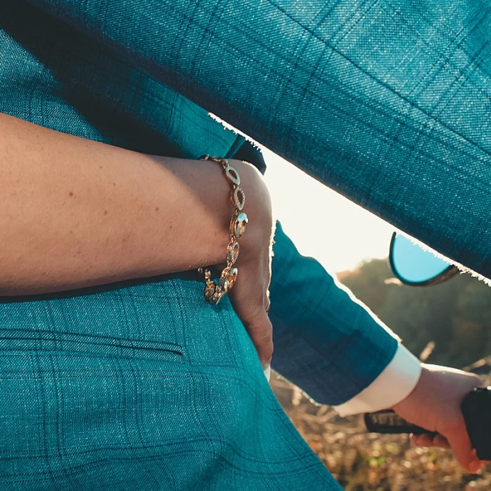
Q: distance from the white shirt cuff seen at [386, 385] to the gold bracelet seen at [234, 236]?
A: It's about 354 mm.
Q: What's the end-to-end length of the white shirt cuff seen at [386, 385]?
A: Best guess, 91 mm.
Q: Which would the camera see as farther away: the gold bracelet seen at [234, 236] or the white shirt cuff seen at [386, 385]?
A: Farther: the white shirt cuff
